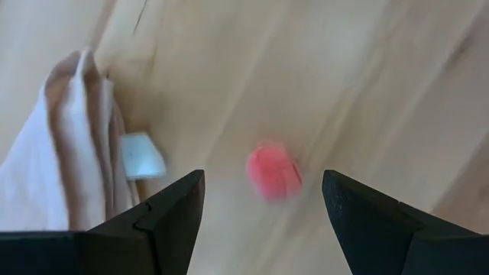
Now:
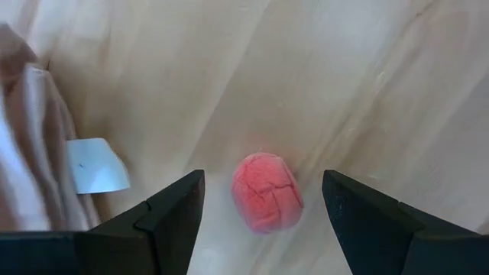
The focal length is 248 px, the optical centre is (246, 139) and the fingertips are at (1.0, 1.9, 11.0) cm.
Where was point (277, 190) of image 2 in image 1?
[282, 171]
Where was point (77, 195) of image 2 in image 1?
[126, 180]
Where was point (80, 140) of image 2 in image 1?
[129, 134]
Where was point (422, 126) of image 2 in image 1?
[389, 123]
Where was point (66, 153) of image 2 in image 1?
[119, 146]
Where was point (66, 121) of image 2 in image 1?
[119, 120]
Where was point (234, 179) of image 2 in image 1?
[249, 162]
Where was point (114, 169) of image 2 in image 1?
[154, 157]
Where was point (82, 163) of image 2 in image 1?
[131, 152]
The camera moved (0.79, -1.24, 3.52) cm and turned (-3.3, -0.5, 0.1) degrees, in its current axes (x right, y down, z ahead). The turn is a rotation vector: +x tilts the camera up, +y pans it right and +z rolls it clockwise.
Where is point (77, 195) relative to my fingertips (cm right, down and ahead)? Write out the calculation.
Same point in image 1: (126, 180)
Lens distortion: small
With the camera's turn undone = (126, 180) rotated by (3.3, 0.5, -0.1) degrees = (130, 166)
Shift in x = 130 - 77 = 53 px
Pixels from centre = 130 - 246 = -116 px
Depth = (focal length × move right - pixels from centre × move ahead) / shift = (248 × 0.79 - (-116) × 3.52) / 53 = (195.92 - (-408.32)) / 53 = 604.24 / 53 = 11.4 cm
Right of the camera = (x - centre x) × depth / focal length = (77 - 246) × 11.4 / 248 = -7.8 cm
Down from the camera = (y - centre y) × depth / focal length = (195 - 139) × 11.4 / 248 = 2.6 cm
From the fingertips = (right, down, depth) - fingertips = (-7.8, 2.6, 11.4) - (1.0, 1.9, 11.0) = (-8.8, 0.7, 0.4) cm
Would the fingertips close on that exact spot? no
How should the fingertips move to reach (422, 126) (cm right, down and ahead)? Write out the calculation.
Same point in image 1: (389, 123)
Lens distortion: small
With the camera's turn undone = (389, 123) rotated by (3.3, 0.5, -0.1) degrees = (393, 108)
Shift in x = 393 - 422 = -29 px
Pixels from centre = 393 - 246 = 147 px
Depth = (focal length × move right - pixels from centre × move ahead) / shift = (248 × 0.79 - 147 × 3.52) / (-29) = (195.92 - 517.44) / (-29) = -321.52 / (-29) = 11.1 cm
Right of the camera = (x - centre x) × depth / focal length = (422 - 246) × 11.1 / 248 = 7.9 cm
Down from the camera = (y - centre y) × depth / focal length = (126 - 139) × 11.1 / 248 = -0.6 cm
From the fingertips = (right, down, depth) - fingertips = (7.9, -0.6, 11.1) - (1.0, 1.9, 11.0) = (6.9, -2.5, 0.1) cm
Would the fingertips close on that exact spot? no
